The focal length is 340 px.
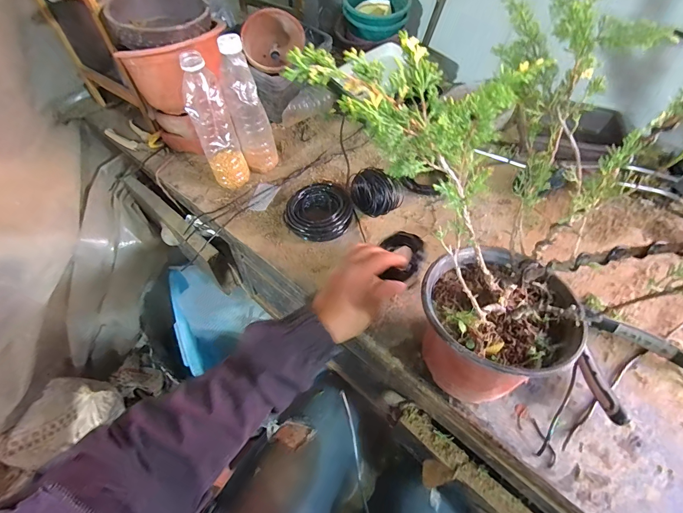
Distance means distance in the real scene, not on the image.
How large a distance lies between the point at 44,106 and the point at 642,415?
1.05 m

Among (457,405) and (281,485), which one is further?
(281,485)

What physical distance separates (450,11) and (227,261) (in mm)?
701

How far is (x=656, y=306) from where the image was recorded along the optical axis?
0.44 metres

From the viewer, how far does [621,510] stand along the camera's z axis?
0.32 m

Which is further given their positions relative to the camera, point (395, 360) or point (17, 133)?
point (17, 133)

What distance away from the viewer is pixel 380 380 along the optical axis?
47.7 centimetres

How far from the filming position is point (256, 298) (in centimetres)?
67.4

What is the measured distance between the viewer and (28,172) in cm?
64.0

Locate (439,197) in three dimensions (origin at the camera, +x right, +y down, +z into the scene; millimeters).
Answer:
(161, -97, 566)

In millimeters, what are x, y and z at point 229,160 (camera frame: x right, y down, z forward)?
(-187, -159, 561)

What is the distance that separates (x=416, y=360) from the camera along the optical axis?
0.41 metres

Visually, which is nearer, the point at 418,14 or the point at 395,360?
the point at 395,360

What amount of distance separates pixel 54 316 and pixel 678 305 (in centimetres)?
103.5

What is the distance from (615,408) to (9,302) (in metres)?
0.81

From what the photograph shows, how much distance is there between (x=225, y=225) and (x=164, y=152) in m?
0.25

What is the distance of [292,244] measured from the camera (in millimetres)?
521

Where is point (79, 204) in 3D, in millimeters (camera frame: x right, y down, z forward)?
(-517, -102, 660)

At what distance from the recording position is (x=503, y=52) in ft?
1.04

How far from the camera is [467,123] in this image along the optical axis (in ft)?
0.64

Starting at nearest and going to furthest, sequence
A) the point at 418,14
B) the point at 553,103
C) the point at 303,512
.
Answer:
the point at 553,103, the point at 303,512, the point at 418,14

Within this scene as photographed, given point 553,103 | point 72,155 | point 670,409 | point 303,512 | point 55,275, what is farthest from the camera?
point 72,155

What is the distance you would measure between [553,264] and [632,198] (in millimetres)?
382
